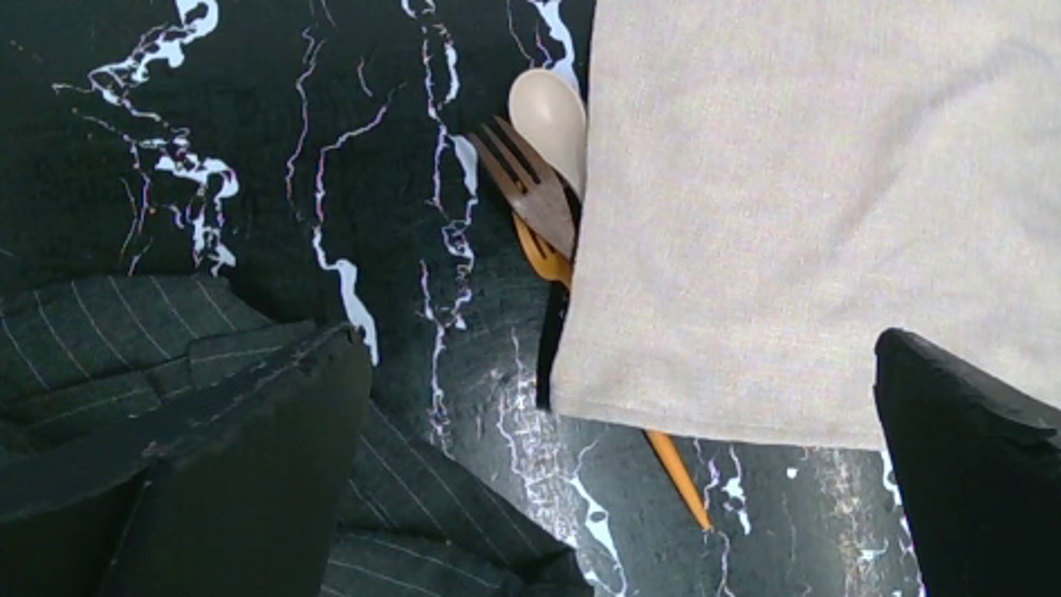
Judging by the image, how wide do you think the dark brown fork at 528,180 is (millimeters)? 23 millimeters
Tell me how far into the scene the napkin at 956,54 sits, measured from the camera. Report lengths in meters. 0.479 meters
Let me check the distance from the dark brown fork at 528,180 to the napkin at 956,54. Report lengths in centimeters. 25.6 centimeters
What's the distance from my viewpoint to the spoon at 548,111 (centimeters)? 38.9 centimeters
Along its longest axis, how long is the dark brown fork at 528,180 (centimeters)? 6.4 centimeters
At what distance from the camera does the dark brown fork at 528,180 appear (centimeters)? 37.8 centimeters
